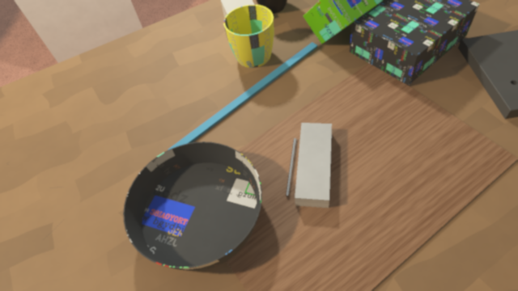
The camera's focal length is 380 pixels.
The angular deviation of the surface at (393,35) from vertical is 90°.
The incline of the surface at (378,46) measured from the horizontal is 90°.
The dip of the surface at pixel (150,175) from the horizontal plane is 77°.
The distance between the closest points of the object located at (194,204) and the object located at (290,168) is 3.0cm.
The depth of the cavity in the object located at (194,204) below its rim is 3.1cm.
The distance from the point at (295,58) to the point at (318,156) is 18.1cm.
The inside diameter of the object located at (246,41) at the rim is 6.4cm.
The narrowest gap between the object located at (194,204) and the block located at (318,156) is 3.5cm.
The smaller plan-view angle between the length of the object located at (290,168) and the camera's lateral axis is 81°.
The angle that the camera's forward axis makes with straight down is 36°.
